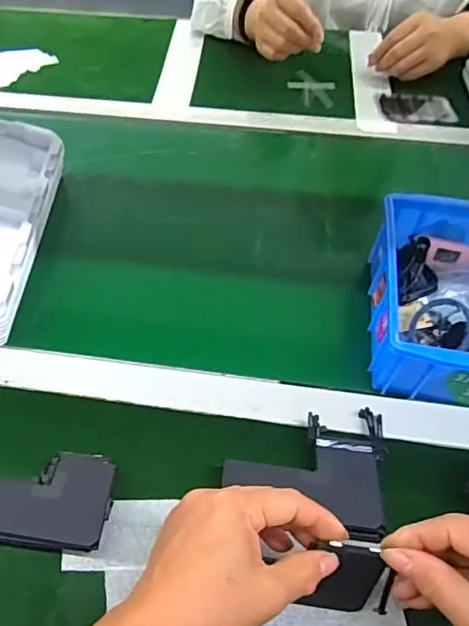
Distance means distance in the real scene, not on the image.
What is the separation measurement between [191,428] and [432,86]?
2.466 ft

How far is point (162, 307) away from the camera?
1.961ft

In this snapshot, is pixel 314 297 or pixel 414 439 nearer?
pixel 414 439

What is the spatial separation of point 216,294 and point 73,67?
46.6 centimetres

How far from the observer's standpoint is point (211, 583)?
0.232m

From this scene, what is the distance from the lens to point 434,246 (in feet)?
1.856

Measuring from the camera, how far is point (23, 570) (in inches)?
12.05

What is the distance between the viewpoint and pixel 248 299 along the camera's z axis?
59.6cm

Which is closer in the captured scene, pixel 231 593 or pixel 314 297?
pixel 231 593

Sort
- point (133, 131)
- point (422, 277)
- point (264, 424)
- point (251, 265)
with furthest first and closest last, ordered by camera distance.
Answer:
point (133, 131)
point (251, 265)
point (422, 277)
point (264, 424)

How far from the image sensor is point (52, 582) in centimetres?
30.3

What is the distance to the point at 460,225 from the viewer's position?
1.838ft

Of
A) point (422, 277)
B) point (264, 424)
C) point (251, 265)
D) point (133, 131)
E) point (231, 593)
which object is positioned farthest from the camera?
point (133, 131)

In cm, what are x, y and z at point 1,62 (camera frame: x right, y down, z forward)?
(-35.9, -36.9, 81.6)

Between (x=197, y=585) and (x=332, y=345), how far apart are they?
1.240ft

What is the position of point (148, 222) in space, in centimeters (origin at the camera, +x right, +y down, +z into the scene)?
(-10.1, -9.4, 59.9)

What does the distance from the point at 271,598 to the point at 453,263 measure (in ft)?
1.377

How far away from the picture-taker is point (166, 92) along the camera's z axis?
78.8 centimetres

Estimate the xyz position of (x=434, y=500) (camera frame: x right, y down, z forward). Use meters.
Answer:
(0.145, 0.144, 0.400)

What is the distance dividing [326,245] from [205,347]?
16.9 centimetres

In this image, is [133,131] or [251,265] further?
[133,131]

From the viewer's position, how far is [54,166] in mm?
578

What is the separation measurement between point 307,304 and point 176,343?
14.9cm
